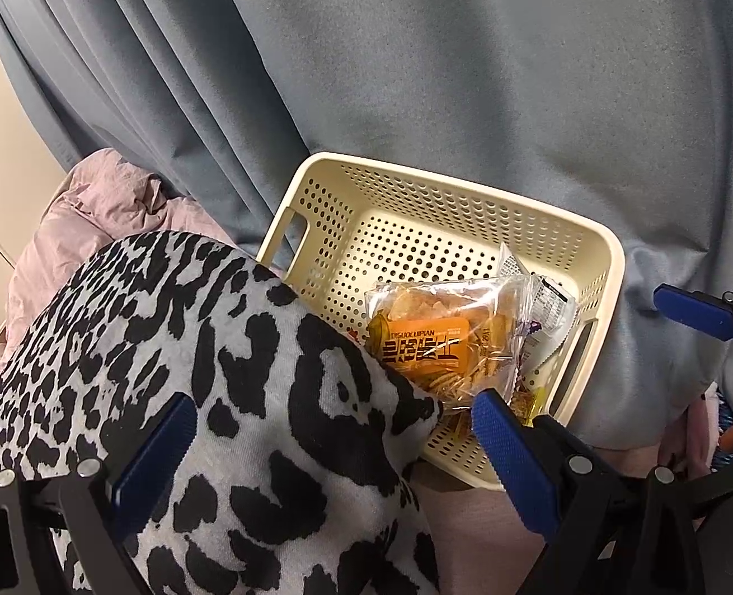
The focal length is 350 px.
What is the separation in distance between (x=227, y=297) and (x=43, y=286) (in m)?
0.761

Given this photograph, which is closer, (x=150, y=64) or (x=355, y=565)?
(x=355, y=565)

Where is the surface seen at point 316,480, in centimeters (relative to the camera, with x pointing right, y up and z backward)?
(-1.7, -6.7, -11.3)

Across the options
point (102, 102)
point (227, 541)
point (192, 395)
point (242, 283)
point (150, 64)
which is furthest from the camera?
point (102, 102)

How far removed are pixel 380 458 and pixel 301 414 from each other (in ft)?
0.119

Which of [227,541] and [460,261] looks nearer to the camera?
[227,541]

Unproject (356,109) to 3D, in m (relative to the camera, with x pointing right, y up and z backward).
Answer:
(-0.006, 0.181, -0.296)

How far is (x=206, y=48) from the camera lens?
0.769 feet

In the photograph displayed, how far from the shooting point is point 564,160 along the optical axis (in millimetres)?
223

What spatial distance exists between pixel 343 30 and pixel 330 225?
183 mm

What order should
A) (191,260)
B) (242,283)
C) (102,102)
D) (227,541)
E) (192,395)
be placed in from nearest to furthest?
(227,541)
(192,395)
(242,283)
(191,260)
(102,102)

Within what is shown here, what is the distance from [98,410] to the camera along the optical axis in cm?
15.1

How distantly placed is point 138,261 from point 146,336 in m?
0.109

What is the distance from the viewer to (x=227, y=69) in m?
0.259

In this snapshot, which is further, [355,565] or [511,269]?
[511,269]

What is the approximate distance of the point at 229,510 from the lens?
0.104 m

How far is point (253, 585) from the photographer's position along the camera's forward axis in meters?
0.095

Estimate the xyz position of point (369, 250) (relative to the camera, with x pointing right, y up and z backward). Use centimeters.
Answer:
(0.3, 4.4, -31.8)

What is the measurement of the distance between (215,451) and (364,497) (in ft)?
0.202

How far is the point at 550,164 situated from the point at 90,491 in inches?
12.50

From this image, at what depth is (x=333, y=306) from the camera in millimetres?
310

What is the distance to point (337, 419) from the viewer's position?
0.126 m

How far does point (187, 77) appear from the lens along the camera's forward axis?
261 millimetres
